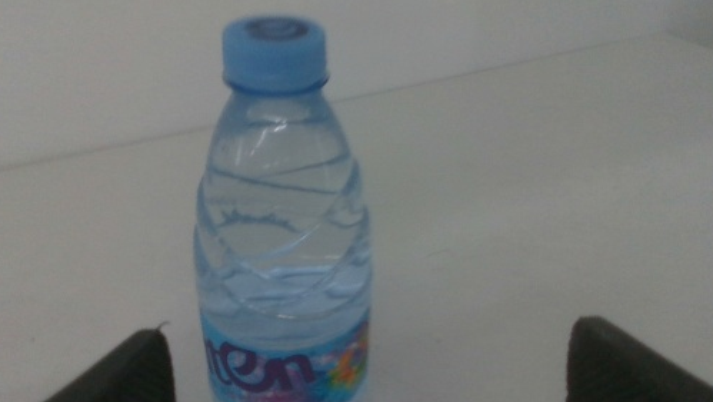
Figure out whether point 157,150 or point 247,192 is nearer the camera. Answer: point 247,192
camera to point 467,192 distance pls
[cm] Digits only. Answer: 43.1
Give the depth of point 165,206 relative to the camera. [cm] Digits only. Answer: 40.5
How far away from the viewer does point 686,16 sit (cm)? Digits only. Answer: 73.5
